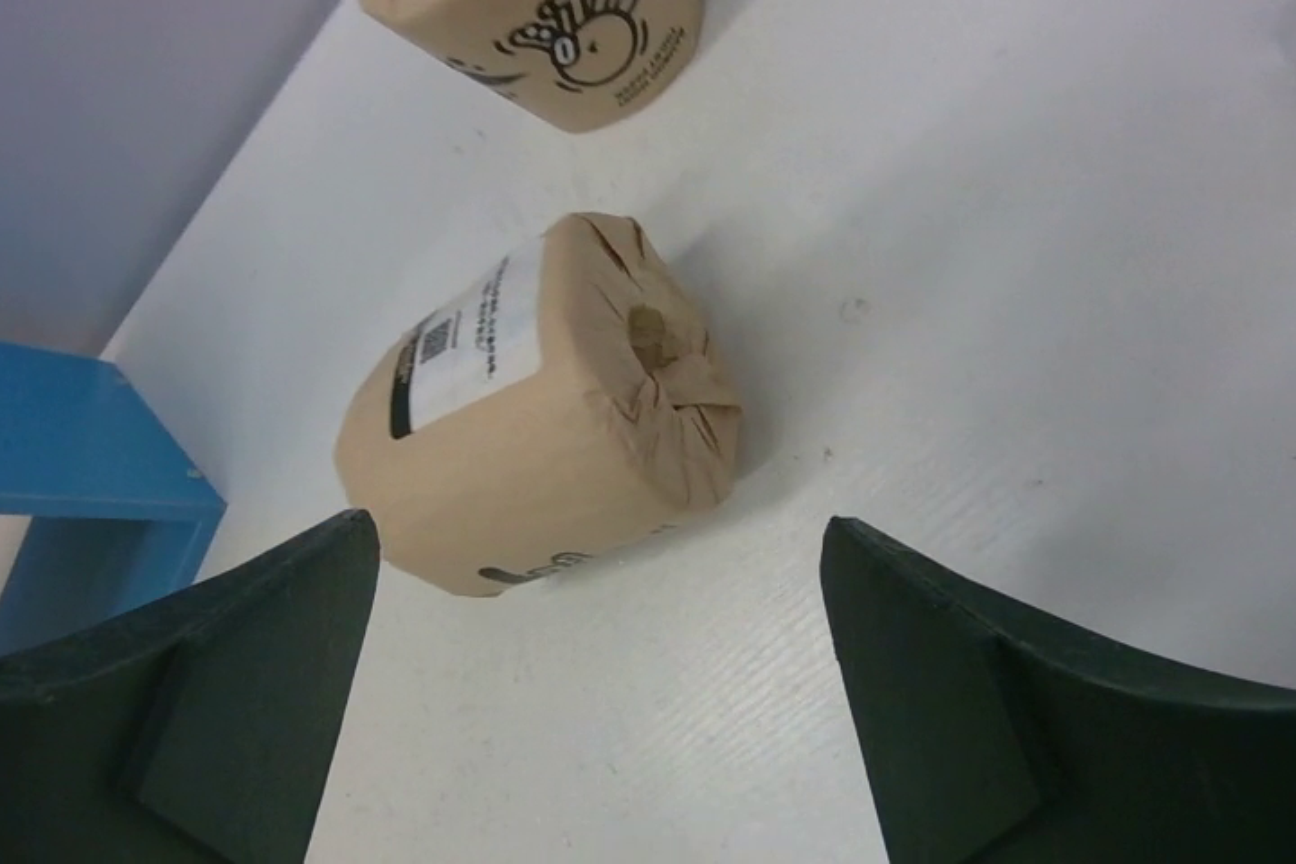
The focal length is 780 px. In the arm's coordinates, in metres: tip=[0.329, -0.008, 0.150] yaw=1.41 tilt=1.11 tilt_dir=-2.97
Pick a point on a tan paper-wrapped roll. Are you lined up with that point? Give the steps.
Tan paper-wrapped roll: at (542, 423)
Where the gripper would land if lowered vertically: (842, 533)
Gap right in the picture ≈ -0.057 m
Gap up in the picture ≈ 0.031 m
Picture right, in the arm's axes = (cos(yaw), sin(yaw)) = (cos(1.41), sin(1.41)) = (0.160, 0.987)
Picture up, in the arm's axes = (-sin(yaw), cos(yaw)) = (-0.987, 0.160)
Move = gap right · picture right + gap up · picture up = -0.057 · (0.160, 0.987) + 0.031 · (-0.987, 0.160) = (-0.040, -0.051) m
New position = tip + move = (0.329, -0.008) + (-0.040, -0.051) = (0.289, -0.059) m
Distance to move = √((-0.040)² + (-0.051)²) = 0.065 m
Lined up (within 0.02 m)? 0.065 ≥ 0.02, so no
